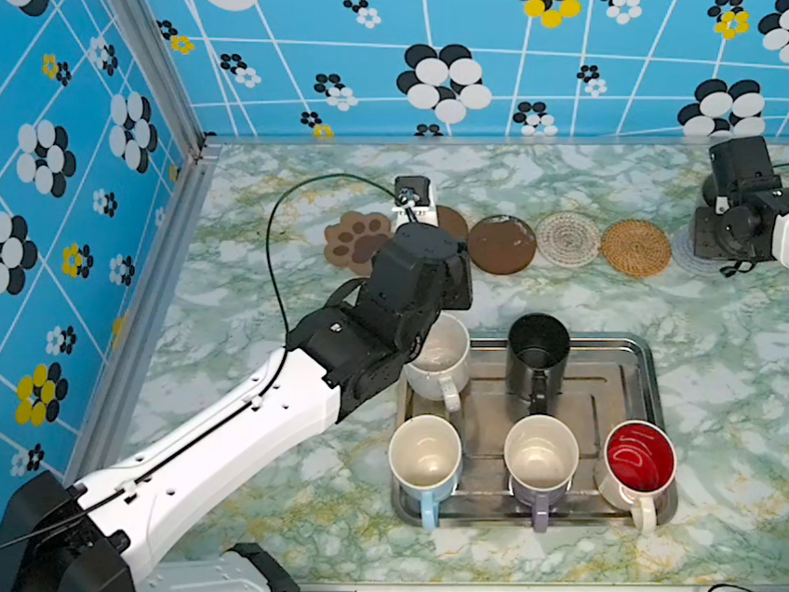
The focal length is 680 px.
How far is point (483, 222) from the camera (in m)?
1.108
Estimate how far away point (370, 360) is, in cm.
55.4
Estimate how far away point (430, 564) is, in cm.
80.1
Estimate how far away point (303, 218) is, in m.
1.125
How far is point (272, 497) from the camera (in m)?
0.850
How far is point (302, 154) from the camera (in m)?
1.212
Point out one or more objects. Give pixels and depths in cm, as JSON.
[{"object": "tan rattan round coaster", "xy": [635, 248], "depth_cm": 108.0}, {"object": "white ceramic mug", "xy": [444, 360], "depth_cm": 94.9}, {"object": "black metal mug", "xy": [539, 344], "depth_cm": 91.8}, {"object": "multicolour woven round coaster", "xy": [566, 240], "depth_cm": 108.5}, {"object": "rusty brown round coaster", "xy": [501, 243], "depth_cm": 108.9}, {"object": "white mug blue handle", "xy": [425, 451], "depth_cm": 85.9}]
